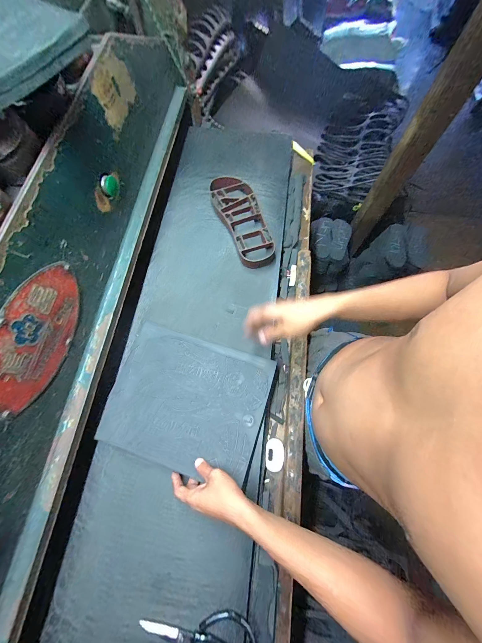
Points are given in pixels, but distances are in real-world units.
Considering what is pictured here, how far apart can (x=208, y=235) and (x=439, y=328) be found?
57.2cm

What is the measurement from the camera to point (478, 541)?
0.524ft

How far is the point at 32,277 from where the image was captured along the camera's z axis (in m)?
0.339

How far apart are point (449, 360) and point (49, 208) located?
539 mm

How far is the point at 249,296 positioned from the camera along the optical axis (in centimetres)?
60.0

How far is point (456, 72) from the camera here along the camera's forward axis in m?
0.700

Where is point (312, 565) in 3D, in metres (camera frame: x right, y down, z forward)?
(0.098, 0.334, 0.323)

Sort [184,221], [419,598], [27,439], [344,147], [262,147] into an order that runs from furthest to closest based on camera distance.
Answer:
[344,147], [262,147], [184,221], [27,439], [419,598]

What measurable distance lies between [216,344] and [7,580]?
0.482 meters

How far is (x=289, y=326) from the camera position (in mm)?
418

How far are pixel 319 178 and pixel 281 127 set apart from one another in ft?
1.673

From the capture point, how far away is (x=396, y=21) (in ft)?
5.437

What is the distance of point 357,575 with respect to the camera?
0.314 metres

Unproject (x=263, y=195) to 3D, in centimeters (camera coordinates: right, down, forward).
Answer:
(6.4, -36.6, 68.6)

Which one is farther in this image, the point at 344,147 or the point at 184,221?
the point at 344,147

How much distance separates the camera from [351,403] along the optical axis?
1.155 feet

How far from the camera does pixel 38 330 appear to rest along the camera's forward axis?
35.6 centimetres

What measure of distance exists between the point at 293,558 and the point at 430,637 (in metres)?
0.149

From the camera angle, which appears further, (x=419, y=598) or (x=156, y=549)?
(x=156, y=549)

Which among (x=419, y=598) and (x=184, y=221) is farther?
(x=184, y=221)

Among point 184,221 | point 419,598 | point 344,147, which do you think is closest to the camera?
point 419,598

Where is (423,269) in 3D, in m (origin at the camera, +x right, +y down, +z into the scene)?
(0.896, -0.256, 1.160)

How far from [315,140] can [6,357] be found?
7.056 ft
